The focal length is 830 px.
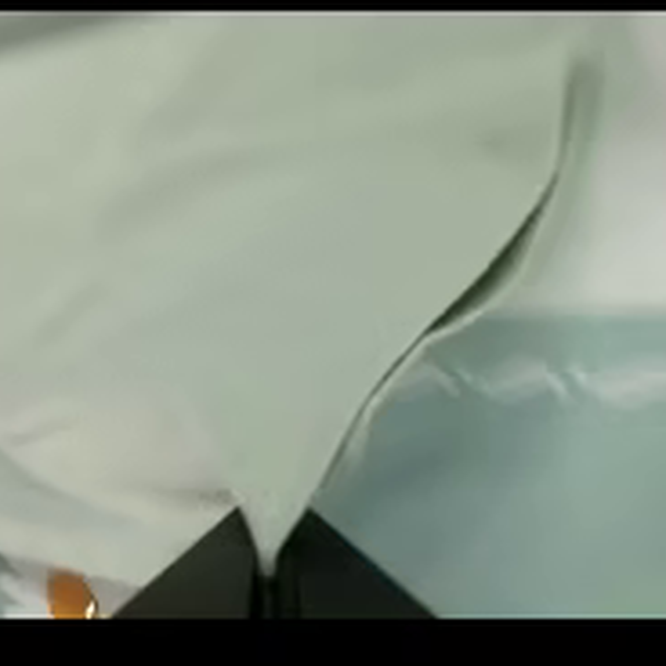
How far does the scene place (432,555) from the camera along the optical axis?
286mm

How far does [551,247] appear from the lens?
0.244 meters

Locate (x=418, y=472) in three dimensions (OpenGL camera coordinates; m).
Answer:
(0.029, -0.047, -0.282)

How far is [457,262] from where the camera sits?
0.849 ft

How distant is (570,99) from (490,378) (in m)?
0.084

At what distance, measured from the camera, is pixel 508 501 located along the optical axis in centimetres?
26.8

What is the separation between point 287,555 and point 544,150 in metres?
0.137

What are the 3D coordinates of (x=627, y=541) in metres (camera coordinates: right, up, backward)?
(0.086, -0.061, -0.250)

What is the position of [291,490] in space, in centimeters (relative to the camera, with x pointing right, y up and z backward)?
(-1.5, -5.8, -30.5)

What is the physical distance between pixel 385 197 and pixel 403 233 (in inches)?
0.50

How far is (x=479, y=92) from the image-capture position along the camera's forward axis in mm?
242

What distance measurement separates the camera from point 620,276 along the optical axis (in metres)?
0.235

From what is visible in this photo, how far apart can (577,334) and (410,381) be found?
0.056m

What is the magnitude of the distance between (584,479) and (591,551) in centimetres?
2.3

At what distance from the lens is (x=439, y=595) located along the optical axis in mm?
287

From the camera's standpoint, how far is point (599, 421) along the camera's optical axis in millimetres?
247

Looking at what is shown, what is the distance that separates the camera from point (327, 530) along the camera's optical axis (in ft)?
0.565

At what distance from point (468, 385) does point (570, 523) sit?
0.051 m
